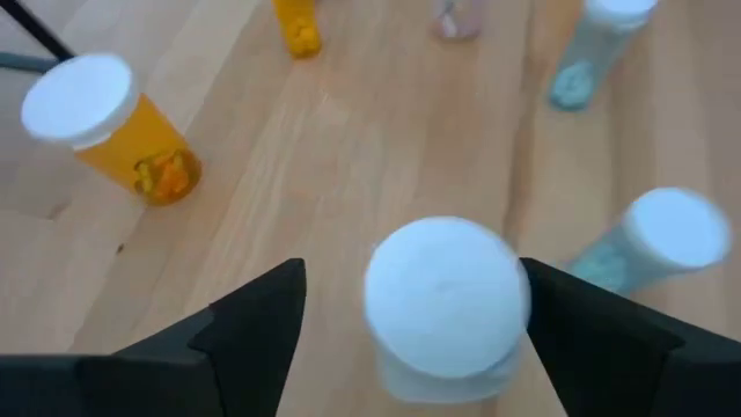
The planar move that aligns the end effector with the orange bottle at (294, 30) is 6 centimeters left and 8 centimeters up.
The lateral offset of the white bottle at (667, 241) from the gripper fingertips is 8 centimeters right.
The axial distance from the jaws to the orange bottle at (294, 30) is 15 centimeters.
